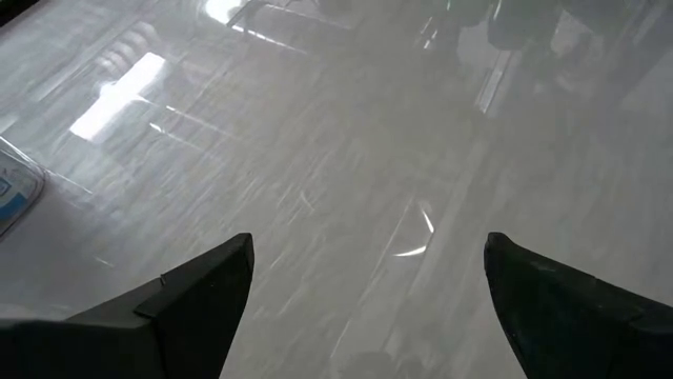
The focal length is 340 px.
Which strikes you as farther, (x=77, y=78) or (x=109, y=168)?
(x=77, y=78)

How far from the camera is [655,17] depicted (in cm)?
32.3

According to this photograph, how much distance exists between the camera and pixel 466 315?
214 millimetres

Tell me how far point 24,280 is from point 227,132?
18.2 centimetres

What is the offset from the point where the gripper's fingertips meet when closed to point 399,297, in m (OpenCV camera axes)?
(0.029, 0.049, 0.112)

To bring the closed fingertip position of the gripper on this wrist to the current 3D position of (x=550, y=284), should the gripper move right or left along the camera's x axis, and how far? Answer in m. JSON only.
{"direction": "right", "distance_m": 0.037}

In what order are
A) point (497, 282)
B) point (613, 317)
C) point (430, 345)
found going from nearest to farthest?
1. point (613, 317)
2. point (497, 282)
3. point (430, 345)

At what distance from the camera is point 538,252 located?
0.23m

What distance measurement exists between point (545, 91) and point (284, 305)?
0.28 meters

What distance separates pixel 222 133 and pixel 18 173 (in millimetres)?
161

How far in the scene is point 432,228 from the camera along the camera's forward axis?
241 millimetres

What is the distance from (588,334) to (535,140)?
0.24m

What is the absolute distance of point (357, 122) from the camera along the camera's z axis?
0.29 meters

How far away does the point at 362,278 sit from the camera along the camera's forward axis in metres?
0.23

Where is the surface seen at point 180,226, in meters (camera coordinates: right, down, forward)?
(-0.119, 0.025, 0.255)

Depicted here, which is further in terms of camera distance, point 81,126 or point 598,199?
point 81,126

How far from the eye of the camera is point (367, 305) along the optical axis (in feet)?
0.72

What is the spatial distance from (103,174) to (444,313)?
28.7cm

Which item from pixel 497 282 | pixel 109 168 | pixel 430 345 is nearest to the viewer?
pixel 497 282

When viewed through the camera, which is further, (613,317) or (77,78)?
(77,78)

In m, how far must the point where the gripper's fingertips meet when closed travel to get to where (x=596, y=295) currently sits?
0.06

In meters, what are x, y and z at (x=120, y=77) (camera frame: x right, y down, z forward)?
(-0.218, -0.115, 0.336)

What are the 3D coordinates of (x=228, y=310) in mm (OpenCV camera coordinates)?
(-29, 30, 88)

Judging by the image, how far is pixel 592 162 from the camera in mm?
257

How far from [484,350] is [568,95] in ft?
0.74

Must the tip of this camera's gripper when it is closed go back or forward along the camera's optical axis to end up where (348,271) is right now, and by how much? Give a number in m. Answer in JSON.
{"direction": "forward", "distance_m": 0.122}

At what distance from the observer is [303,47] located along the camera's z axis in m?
0.34
